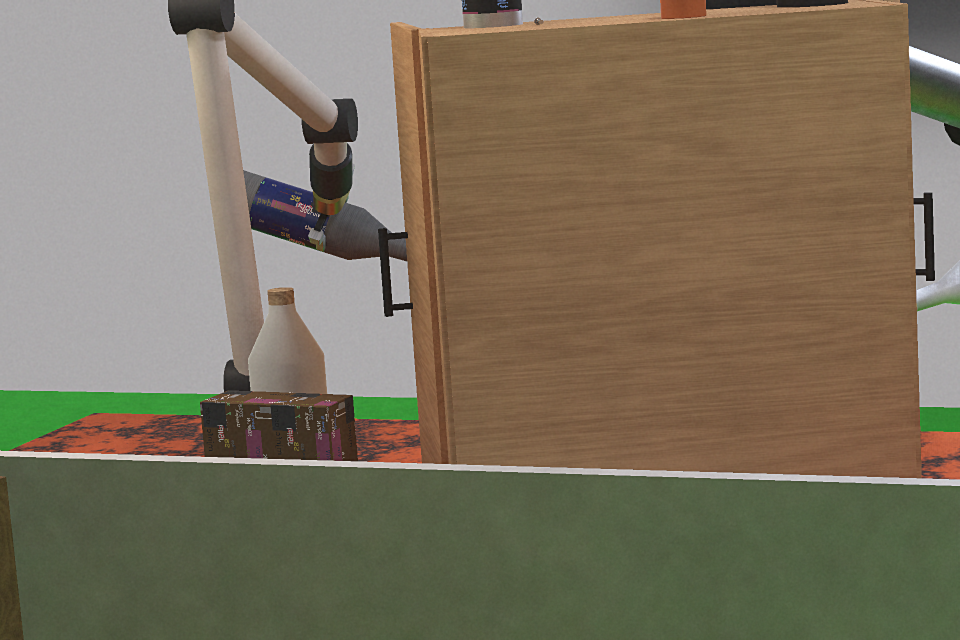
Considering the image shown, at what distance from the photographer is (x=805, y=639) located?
1812mm

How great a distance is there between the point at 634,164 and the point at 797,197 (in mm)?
172

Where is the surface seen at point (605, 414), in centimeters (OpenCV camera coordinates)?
(13.1, 9.9, 223.5)

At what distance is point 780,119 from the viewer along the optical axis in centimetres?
218.9

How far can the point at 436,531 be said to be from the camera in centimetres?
191.7

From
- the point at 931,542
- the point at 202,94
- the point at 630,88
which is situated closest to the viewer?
the point at 931,542

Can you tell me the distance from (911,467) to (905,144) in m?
0.34

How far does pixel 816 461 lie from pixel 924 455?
1.808 ft

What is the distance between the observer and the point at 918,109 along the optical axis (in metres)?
2.83

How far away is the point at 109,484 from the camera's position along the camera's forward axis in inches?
79.97

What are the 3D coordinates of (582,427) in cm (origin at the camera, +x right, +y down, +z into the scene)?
(10.7, 11.2, 223.6)

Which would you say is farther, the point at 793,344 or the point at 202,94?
the point at 202,94

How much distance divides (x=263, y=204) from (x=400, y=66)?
1.756 ft

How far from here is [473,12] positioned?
89.92 inches

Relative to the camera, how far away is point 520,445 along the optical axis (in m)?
2.24

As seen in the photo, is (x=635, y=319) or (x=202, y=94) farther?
(x=202, y=94)

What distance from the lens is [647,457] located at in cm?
224.5

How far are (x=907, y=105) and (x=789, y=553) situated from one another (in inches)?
23.60

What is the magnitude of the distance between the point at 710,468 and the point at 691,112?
0.37 m

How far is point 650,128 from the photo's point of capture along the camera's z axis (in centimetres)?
218.4

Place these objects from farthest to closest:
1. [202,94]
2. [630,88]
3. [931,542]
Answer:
[202,94], [630,88], [931,542]

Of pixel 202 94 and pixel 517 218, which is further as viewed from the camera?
pixel 202 94

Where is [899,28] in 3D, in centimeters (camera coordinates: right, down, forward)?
(42.6, -29.6, 217.8)
